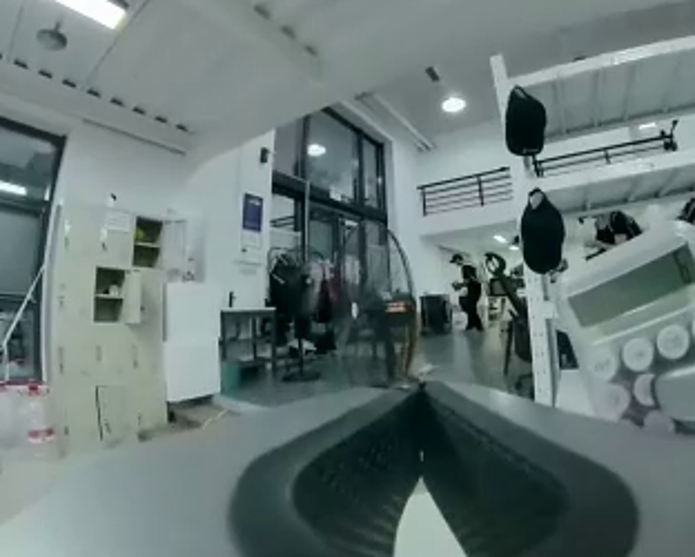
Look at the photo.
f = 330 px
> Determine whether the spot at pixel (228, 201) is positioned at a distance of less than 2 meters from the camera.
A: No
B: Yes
A
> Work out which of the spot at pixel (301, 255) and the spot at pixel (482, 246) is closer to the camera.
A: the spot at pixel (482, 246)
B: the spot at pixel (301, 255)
B
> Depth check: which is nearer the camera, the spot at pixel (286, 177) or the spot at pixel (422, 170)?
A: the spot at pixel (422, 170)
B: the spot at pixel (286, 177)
B
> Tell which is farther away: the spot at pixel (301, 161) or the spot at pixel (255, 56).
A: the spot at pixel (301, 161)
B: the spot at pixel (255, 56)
A
